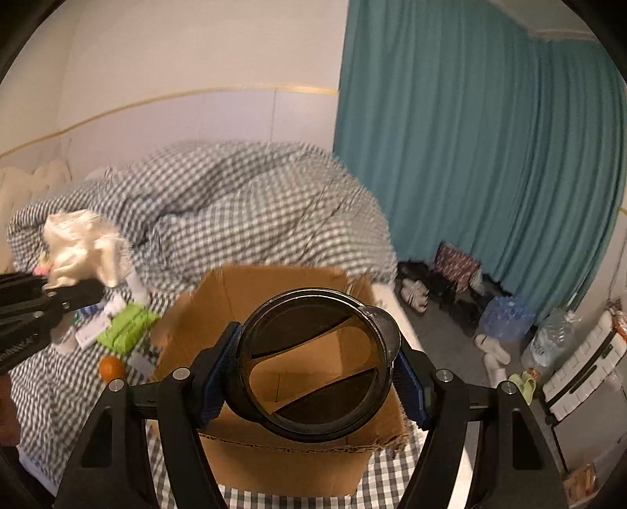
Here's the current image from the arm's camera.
| spatial distance the surface at <181, 338> to the dark round jar seen at <314, 364> | 0.228 m |
| farthest of the dark round jar seen at <314, 364> and the surface at <181, 338> | The dark round jar seen at <314, 364> |
| the cardboard box seen at <274, 392> distance from viewpoint | 0.348 m |
| farther from camera (the surface at <491, 174> vs the surface at <365, 98>) | The surface at <491, 174> |
| the surface at <270, 206> depth | 0.490 m |
| line length the cardboard box seen at <274, 392> to the surface at <270, 206> | 0.356 m |
